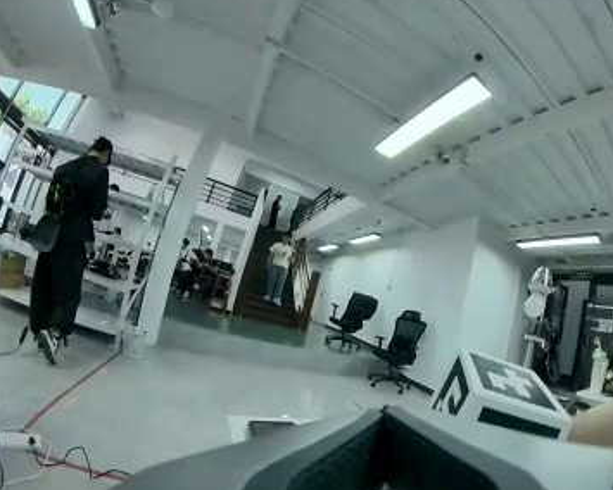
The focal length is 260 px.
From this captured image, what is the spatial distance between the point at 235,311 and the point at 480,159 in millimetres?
4620

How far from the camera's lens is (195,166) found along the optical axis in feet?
10.689

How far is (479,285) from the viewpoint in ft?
10.716

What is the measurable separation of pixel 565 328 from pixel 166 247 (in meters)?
6.487

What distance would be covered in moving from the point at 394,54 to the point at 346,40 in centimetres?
40.0

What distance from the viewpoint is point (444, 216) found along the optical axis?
4.082m

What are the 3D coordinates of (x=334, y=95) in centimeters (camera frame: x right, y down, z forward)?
(21.3, -151.9, 253.3)

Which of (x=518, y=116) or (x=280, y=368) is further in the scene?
(x=280, y=368)

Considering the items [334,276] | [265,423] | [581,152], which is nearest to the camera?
[265,423]

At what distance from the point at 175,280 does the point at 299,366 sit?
3.527 m

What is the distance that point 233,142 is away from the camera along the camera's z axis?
3428 mm

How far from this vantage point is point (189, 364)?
264.3cm

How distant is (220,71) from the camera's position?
2.647 meters

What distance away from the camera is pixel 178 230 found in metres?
3.137

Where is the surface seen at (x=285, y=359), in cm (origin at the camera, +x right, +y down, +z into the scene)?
(-33.8, 156.3, 346.6)

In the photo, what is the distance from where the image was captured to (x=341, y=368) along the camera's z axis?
363.6cm

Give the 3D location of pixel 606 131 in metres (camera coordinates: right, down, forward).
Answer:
(2.494, -1.163, 1.266)

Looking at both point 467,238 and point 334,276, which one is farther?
point 334,276

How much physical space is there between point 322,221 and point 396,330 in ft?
9.426

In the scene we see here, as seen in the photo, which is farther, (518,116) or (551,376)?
(551,376)

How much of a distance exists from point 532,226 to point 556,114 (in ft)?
8.099

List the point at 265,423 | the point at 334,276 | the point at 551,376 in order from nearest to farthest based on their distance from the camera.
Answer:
the point at 265,423 < the point at 551,376 < the point at 334,276

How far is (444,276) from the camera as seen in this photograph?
3.718m
